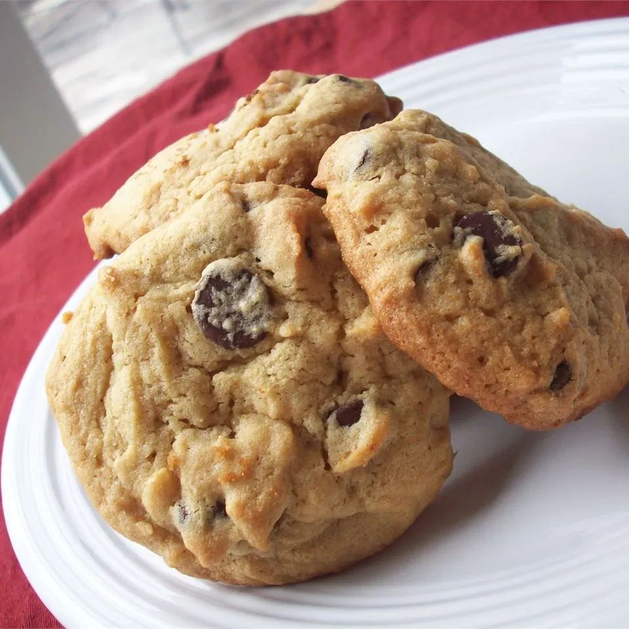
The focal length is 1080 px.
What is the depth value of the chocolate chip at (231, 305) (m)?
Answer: About 0.162 m.
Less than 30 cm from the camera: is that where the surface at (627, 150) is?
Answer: Yes.
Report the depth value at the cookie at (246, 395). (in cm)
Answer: About 16.2 cm.
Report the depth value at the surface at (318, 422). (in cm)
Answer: About 16.1 cm.
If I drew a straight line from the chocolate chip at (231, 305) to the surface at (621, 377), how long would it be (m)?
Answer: About 0.060 m.
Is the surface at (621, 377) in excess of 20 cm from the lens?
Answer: No.
